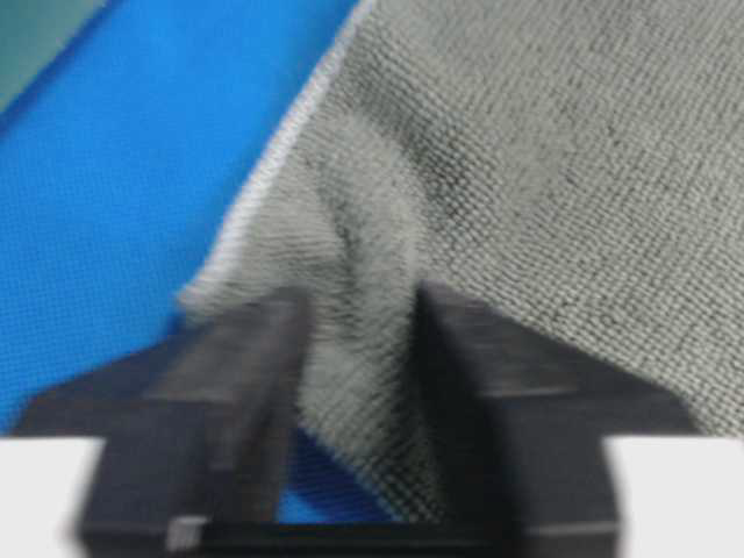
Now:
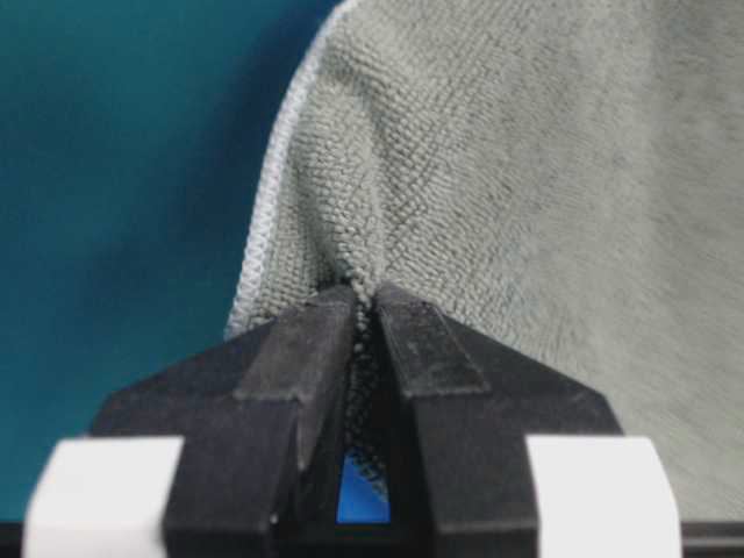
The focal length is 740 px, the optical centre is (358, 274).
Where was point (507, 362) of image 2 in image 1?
on the gripper
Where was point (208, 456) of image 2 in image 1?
on the gripper
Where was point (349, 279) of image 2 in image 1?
moved
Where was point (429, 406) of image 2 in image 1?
on the gripper
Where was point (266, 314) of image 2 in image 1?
moved
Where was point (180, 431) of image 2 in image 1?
on the gripper
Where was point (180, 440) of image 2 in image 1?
on the gripper
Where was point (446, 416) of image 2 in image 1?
on the gripper
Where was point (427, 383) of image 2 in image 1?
on the gripper
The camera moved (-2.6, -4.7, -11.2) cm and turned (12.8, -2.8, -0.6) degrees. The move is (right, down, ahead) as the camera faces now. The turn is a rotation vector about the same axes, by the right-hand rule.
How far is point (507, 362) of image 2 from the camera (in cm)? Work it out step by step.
Match in image 1: it moves with the camera, so can't triangulate
Depth by eye ≈ 10.8 cm
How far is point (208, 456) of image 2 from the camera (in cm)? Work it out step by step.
Match in image 1: it moves with the camera, so can't triangulate
Depth by eye ≈ 8.5 cm
